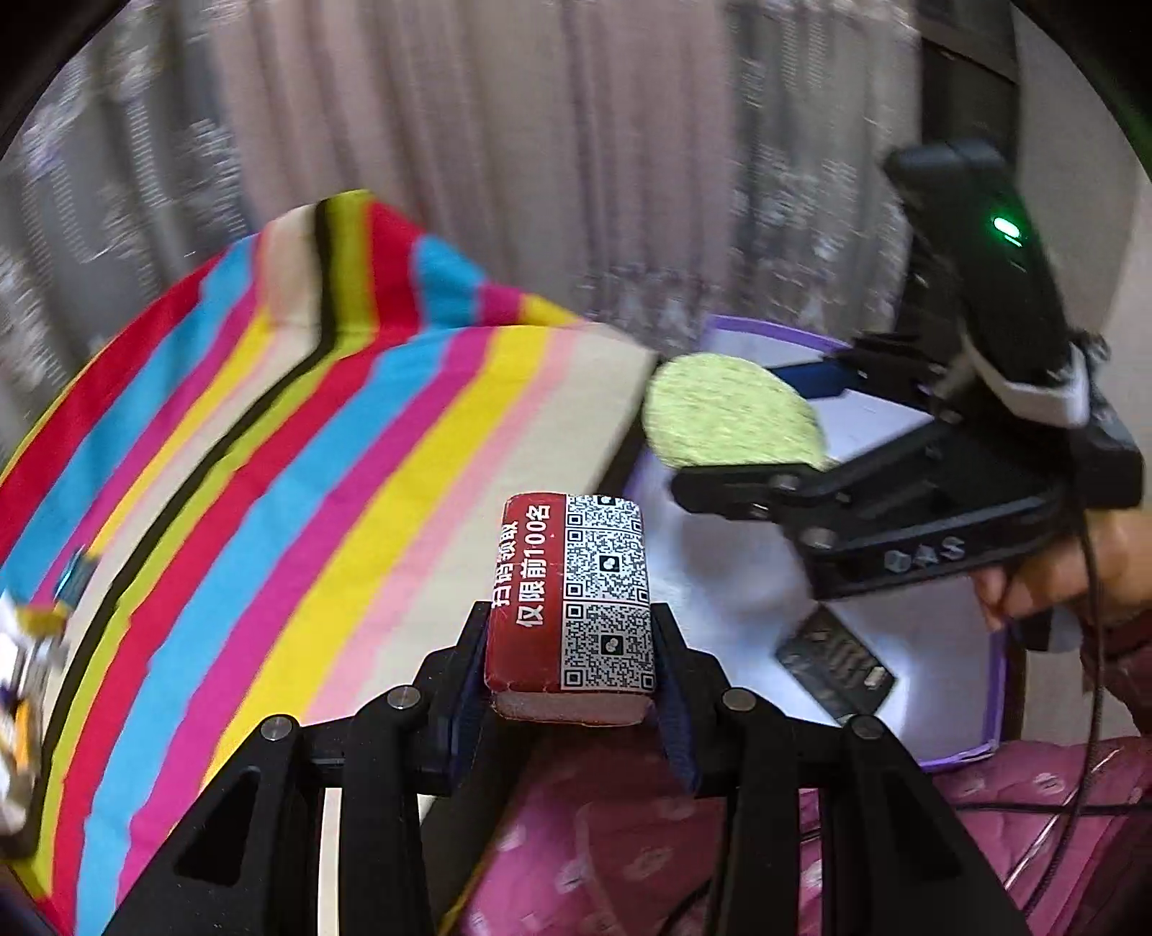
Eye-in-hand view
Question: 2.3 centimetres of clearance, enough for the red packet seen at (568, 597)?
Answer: No.

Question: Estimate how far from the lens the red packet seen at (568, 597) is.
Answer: Maybe 10.9 centimetres.

